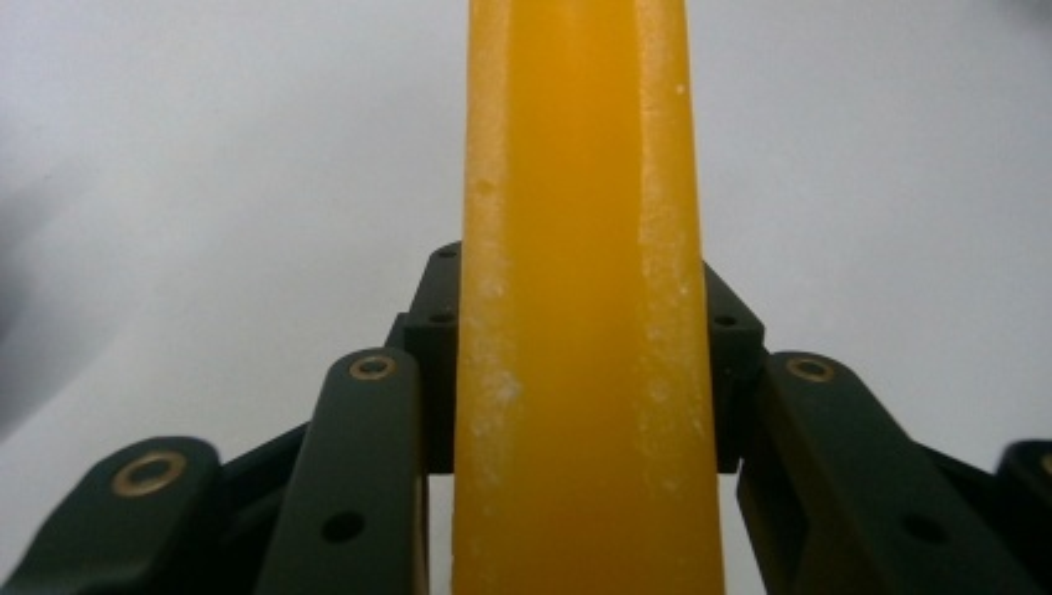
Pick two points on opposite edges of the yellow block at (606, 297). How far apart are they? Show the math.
True span ≈ 3.4 cm
Endpoints: (462, 297), (703, 297)
Span in pixels = 703 − 462 = 241 px
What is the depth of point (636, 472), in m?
0.069
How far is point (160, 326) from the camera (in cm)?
19.1
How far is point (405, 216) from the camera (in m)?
0.210
